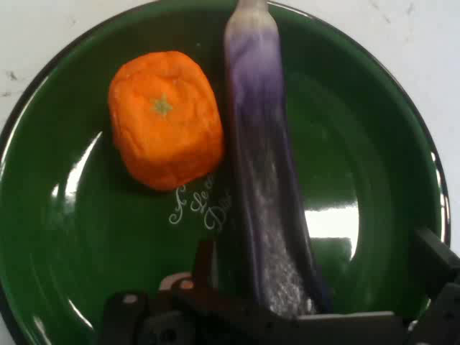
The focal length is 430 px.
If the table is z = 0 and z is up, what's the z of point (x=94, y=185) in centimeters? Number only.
0.0
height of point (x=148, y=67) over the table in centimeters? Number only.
4.9
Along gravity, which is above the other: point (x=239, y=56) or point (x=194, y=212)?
point (x=239, y=56)
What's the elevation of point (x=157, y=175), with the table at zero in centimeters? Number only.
3.2
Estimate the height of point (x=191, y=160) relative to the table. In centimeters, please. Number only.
3.5
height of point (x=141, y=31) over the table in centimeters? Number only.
2.5
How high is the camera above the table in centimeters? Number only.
23.9
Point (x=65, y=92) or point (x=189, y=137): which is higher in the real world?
point (x=189, y=137)
